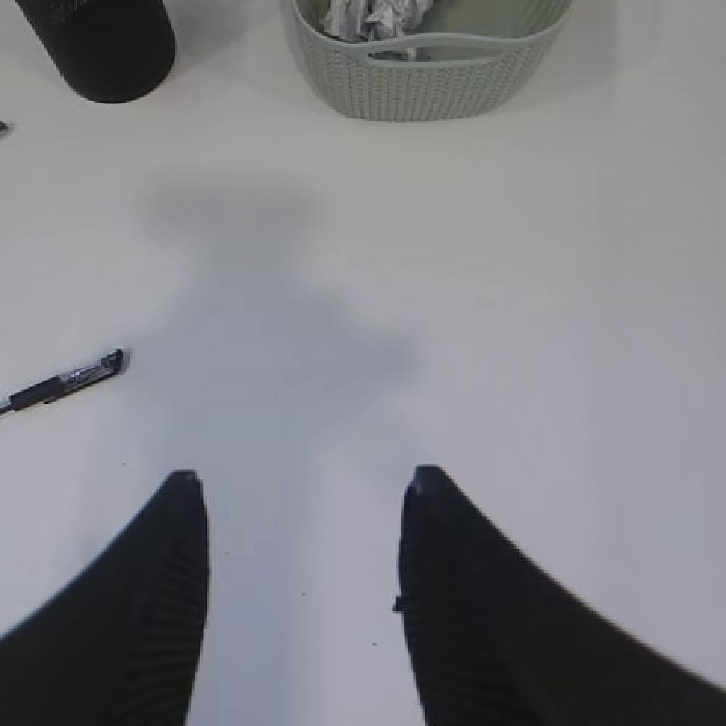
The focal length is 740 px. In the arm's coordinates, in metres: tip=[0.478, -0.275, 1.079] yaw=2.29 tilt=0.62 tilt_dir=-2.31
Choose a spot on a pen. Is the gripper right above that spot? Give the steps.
Pen: at (79, 378)
Going straight down, the gripper lands at: (328, 477)
Offset right in the image ≈ -0.144 m
Offset up in the image ≈ 0.057 m
Image right, in the arm's axes = (cos(yaw), sin(yaw)) = (cos(2.29), sin(2.29)) = (-0.659, 0.752)
Image up, in the arm's axes = (-sin(yaw), cos(yaw)) = (-0.752, -0.659)
Move = offset right × image right + offset up × image up = -0.144 × (-0.659, 0.752) + 0.057 × (-0.752, -0.659) = (0.052, -0.146) m
New position = tip + move = (0.478, -0.275) + (0.052, -0.146) = (0.530, -0.421) m
Length of the move = √(0.052² + (-0.146)²) = 0.155 m
Lined up (within 0.02 m)? 0.155 ≥ 0.02, so no
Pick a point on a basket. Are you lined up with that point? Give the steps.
Basket: at (478, 49)
Going straight down, the gripper lands at: (328, 477)
Offset right in the image ≈ 0.083 m
Offset up in the image ≈ 0.224 m
Image right, in the arm's axes = (cos(yaw), sin(yaw)) = (cos(2.29), sin(2.29)) = (-0.659, 0.752)
Image up, in the arm's axes = (-sin(yaw), cos(yaw)) = (-0.752, -0.659)
Move = offset right × image right + offset up × image up = 0.083 × (-0.659, 0.752) + 0.224 × (-0.752, -0.659) = (-0.223, -0.085) m
New position = tip + move = (0.478, -0.275) + (-0.223, -0.085) = (0.255, -0.360) m
Length of the move = √((-0.223)² + (-0.085)²) = 0.239 m
Lined up (within 0.02 m)? 0.239 ≥ 0.02, so no
